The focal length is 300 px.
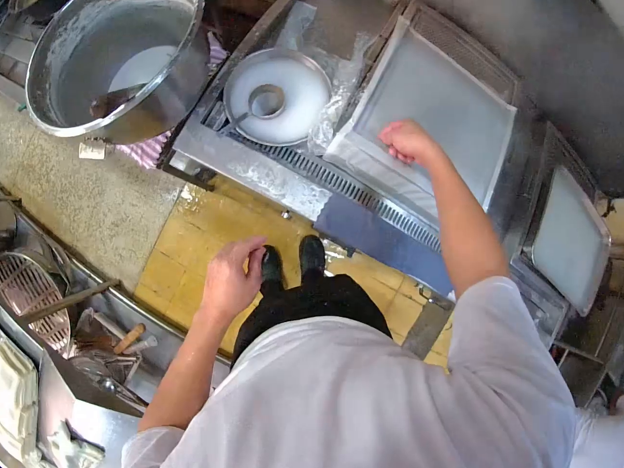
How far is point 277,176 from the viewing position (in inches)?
24.52

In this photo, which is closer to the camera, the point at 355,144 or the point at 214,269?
the point at 214,269

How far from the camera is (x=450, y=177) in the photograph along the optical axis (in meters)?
0.421

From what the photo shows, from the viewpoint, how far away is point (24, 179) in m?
1.196

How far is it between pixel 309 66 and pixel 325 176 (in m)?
0.271

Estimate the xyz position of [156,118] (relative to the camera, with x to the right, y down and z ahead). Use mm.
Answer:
(-309, -236, 507)

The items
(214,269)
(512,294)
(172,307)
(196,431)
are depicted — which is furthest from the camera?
(172,307)

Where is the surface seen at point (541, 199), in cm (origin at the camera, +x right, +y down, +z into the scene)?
(70.6, -10.8, 70.4)

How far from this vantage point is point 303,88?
2.062ft

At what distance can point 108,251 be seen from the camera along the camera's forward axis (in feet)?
4.315

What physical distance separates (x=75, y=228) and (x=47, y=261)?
1.395 ft

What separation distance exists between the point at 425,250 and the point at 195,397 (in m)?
0.604

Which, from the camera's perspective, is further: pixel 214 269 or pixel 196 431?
pixel 214 269

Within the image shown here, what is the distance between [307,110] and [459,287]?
47.5 centimetres

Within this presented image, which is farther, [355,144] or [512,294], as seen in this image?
[355,144]

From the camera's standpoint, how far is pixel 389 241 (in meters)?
0.673

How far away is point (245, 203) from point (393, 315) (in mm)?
945

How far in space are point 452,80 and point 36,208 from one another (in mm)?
2147

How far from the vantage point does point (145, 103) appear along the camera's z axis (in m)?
0.465

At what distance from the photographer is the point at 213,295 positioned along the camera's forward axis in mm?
420

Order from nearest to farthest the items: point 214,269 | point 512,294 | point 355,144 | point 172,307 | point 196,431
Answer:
point 196,431
point 512,294
point 214,269
point 355,144
point 172,307

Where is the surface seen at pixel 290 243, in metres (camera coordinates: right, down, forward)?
(-0.104, 0.046, 1.418)

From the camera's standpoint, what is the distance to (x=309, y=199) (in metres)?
0.628
